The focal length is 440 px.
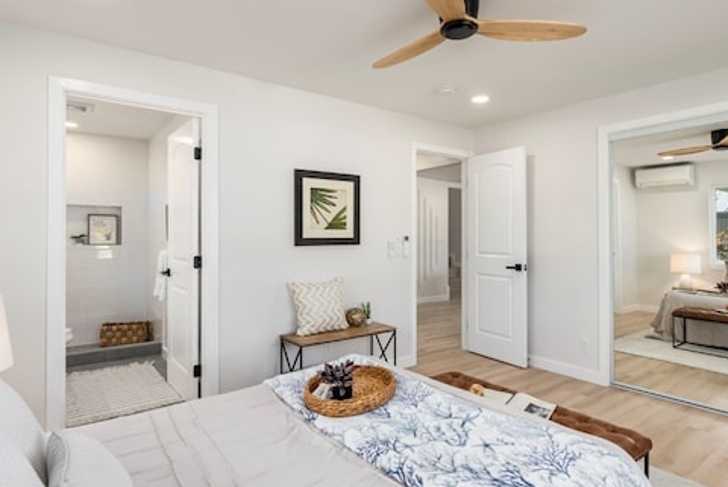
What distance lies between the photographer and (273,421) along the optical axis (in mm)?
1880

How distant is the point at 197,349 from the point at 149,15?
2203mm

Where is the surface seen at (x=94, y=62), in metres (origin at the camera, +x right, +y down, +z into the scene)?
(-1.67, -1.14, 2.95)

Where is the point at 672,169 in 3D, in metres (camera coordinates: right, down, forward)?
(2.50, -0.60, 3.35)

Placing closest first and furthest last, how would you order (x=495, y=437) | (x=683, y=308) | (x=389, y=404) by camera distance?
1. (x=495, y=437)
2. (x=389, y=404)
3. (x=683, y=308)

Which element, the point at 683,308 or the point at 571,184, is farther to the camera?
the point at 571,184

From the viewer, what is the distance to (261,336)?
3568mm

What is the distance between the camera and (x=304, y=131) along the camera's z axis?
3.79m

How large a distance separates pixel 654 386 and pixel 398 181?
9.42ft

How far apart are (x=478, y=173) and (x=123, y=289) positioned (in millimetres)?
4329

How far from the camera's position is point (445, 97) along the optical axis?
3806 millimetres

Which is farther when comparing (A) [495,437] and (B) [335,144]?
(B) [335,144]

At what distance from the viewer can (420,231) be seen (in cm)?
835

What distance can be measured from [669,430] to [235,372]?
10.1 feet

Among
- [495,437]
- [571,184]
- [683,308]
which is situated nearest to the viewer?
[495,437]

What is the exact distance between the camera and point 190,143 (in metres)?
3.53

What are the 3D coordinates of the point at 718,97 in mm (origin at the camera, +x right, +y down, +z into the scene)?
(2591, -1066, 2992)

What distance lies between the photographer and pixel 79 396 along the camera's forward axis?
3.91 m

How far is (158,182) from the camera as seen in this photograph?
5284 millimetres

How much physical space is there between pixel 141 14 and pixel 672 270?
4095 millimetres

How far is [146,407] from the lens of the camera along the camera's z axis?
3662mm

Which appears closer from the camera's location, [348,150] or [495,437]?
[495,437]

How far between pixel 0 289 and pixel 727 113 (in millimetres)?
4821
